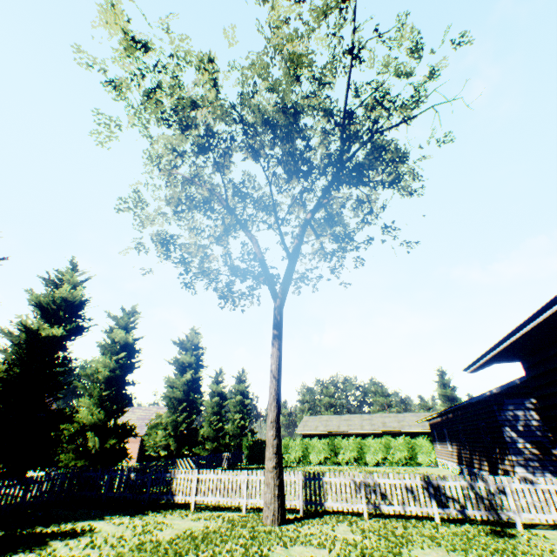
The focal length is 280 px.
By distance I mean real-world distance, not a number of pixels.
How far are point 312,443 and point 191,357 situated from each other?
18635 millimetres

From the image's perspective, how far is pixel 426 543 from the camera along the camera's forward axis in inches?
307

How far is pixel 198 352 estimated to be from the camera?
103 ft

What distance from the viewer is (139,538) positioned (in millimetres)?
8375

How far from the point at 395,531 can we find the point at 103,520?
1049 centimetres

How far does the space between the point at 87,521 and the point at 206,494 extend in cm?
445

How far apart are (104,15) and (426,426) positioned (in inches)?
1751

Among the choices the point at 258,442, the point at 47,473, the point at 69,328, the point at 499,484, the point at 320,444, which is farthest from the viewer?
the point at 258,442

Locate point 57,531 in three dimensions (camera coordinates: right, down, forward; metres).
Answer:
(-7.17, 8.21, 9.05)

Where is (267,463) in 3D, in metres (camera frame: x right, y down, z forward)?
(-0.42, 7.09, 10.67)

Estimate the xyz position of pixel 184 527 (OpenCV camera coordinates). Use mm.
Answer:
(-3248, 8575, 9578)

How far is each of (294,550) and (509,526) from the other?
7866 millimetres

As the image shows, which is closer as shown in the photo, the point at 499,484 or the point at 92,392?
the point at 499,484

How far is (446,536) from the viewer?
834 cm

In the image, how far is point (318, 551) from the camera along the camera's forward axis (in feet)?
24.1

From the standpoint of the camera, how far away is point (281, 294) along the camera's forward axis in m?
13.9

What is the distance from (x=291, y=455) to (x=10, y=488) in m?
29.4

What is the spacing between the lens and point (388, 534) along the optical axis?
8.44 meters

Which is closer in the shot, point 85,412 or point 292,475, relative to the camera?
point 292,475

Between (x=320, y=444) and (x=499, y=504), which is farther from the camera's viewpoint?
(x=320, y=444)

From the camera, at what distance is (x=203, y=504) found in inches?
536

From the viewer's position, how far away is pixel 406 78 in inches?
539

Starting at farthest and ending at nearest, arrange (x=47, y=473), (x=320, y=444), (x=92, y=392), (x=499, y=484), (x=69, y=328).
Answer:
(x=320, y=444) → (x=92, y=392) → (x=69, y=328) → (x=47, y=473) → (x=499, y=484)
